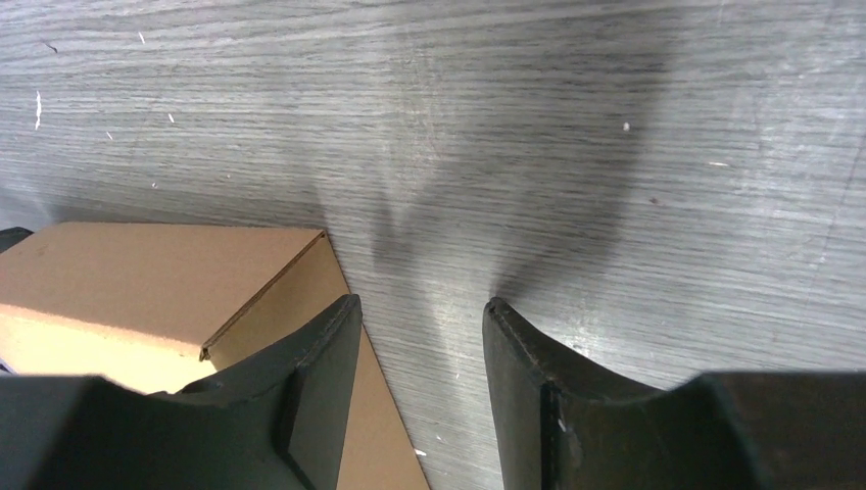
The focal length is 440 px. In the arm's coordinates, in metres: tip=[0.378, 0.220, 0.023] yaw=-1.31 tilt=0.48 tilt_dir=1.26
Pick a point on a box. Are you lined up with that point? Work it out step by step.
Box: at (142, 303)
Spot straight below the gripper: (431, 284)
Gap right in the picture ≈ -0.083 m
Gap up in the picture ≈ 0.002 m
Picture right, in the arm's axes = (cos(yaw), sin(yaw)) = (cos(-1.31), sin(-1.31)) = (0.258, -0.966)
Picture up, in the arm's axes = (-sin(yaw), cos(yaw)) = (0.966, 0.258)
Move = gap right × picture right + gap up × picture up = -0.083 × (0.258, -0.966) + 0.002 × (0.966, 0.258) = (-0.019, 0.081) m
New position = tip + move = (0.378, 0.220) + (-0.019, 0.081) = (0.359, 0.301) m
Length of the move = √((-0.019)² + 0.081²) = 0.083 m
Lined up (within 0.02 m)? 0.083 ≥ 0.02, so no
